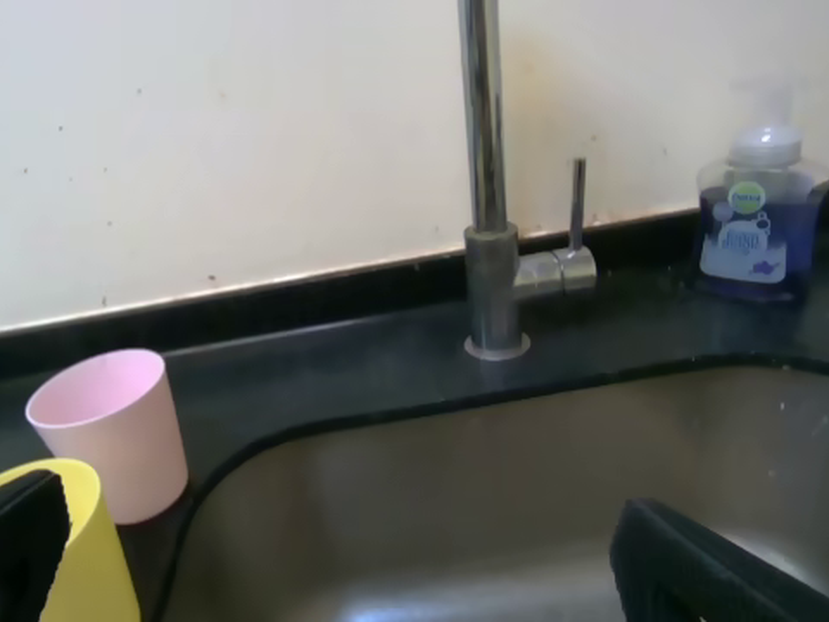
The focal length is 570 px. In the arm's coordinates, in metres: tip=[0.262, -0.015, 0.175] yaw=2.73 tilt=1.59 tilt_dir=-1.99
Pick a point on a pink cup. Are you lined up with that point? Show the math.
Pink cup: at (118, 415)
Where the gripper would land if lowered vertically: below the picture
Offset right in the picture ≈ -0.136 m
Offset up in the picture ≈ 0.158 m
Picture right, in the arm's axes = (cos(yaw), sin(yaw)) = (cos(2.73), sin(2.73)) = (-0.916, 0.400)
Picture up, in the arm's axes = (-sin(yaw), cos(yaw)) = (-0.400, -0.916)
Move = offset right × picture right + offset up × picture up = -0.136 × (-0.916, 0.400) + 0.158 × (-0.400, -0.916) = (0.061, -0.199) m
New position = tip + move = (0.262, -0.015) + (0.061, -0.199) = (0.323, -0.214) m
Length of the move = √(0.061² + (-0.199)²) = 0.208 m
Lined up (within 0.02 m)? 0.208 ≥ 0.02, so no
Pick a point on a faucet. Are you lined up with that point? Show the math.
Faucet: at (512, 279)
Where the gripper would land if lowered vertically: below the picture
Offset right in the picture ≈ 0.095 m
Offset up in the picture ≈ 0.286 m
Picture right, in the arm's axes = (cos(yaw), sin(yaw)) = (cos(2.73), sin(2.73)) = (-0.916, 0.400)
Picture up, in the arm's axes = (-sin(yaw), cos(yaw)) = (-0.400, -0.916)
Move = offset right × picture right + offset up × picture up = 0.095 × (-0.916, 0.400) + 0.286 × (-0.400, -0.916) = (-0.201, -0.224) m
New position = tip + move = (0.262, -0.015) + (-0.201, -0.224) = (0.061, -0.239) m
Length of the move = √((-0.201)² + (-0.224)²) = 0.301 m
Lined up (within 0.02 m)? 0.301 ≥ 0.02, so no
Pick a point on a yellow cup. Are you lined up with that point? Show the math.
Yellow cup: at (90, 595)
Where the gripper would land if lowered vertically: below the picture
Offset right in the picture ≈ -0.121 m
Offset up in the picture ≈ 0.068 m
Picture right, in the arm's axes = (cos(yaw), sin(yaw)) = (cos(2.73), sin(2.73)) = (-0.916, 0.400)
Picture up, in the arm's axes = (-sin(yaw), cos(yaw)) = (-0.400, -0.916)
Move = offset right × picture right + offset up × picture up = -0.121 × (-0.916, 0.400) + 0.068 × (-0.400, -0.916) = (0.084, -0.111) m
New position = tip + move = (0.262, -0.015) + (0.084, -0.111) = (0.346, -0.126) m
Length of the move = √(0.084² + (-0.111)²) = 0.139 m
Lined up (within 0.02 m)? 0.139 ≥ 0.02, so no
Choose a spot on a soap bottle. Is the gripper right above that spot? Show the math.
Soap bottle: at (762, 187)
Where the gripper would land if lowered vertically: below the picture
Offset right in the picture ≈ 0.278 m
Offset up in the picture ≈ 0.320 m
Picture right, in the arm's axes = (cos(yaw), sin(yaw)) = (cos(2.73), sin(2.73)) = (-0.916, 0.400)
Picture up, in the arm's axes = (-sin(yaw), cos(yaw)) = (-0.400, -0.916)
Move = offset right × picture right + offset up × picture up = 0.278 × (-0.916, 0.400) + 0.320 × (-0.400, -0.916) = (-0.383, -0.182) m
New position = tip + move = (0.262, -0.015) + (-0.383, -0.182) = (-0.121, -0.197) m
Length of the move = √((-0.383)² + (-0.182)²) = 0.424 m
Lined up (within 0.02 m)? 0.424 ≥ 0.02, so no
